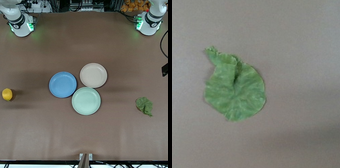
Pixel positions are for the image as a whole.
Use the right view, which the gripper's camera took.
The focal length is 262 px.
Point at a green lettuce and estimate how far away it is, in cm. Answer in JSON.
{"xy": [235, 87], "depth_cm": 48.7}
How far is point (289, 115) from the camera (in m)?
0.50
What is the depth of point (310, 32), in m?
0.48
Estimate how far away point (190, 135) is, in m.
0.51
